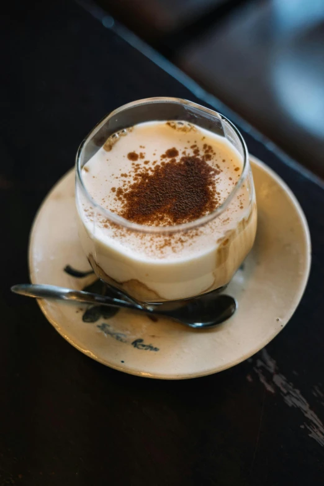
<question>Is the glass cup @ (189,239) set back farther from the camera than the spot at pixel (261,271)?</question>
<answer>No.</answer>
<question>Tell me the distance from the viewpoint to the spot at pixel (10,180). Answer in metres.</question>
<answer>0.427 metres.</answer>
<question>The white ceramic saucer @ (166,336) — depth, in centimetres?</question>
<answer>33.5 centimetres.</answer>
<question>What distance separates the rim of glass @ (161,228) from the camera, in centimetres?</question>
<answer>29.3 centimetres.</answer>
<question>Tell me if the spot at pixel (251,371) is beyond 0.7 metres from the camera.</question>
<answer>No.</answer>
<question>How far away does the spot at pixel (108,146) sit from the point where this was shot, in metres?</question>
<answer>0.354 metres.</answer>
